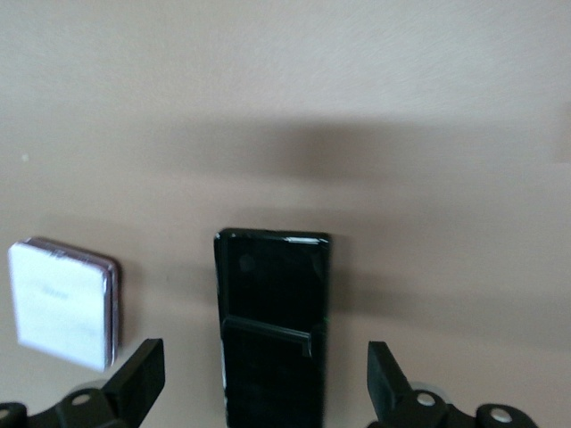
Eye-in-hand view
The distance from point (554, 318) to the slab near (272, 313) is 6.4 inches.
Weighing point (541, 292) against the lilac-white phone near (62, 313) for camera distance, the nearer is point (541, 292).
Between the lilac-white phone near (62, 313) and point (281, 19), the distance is 9.3 inches.
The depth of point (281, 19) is 6.8 inches.
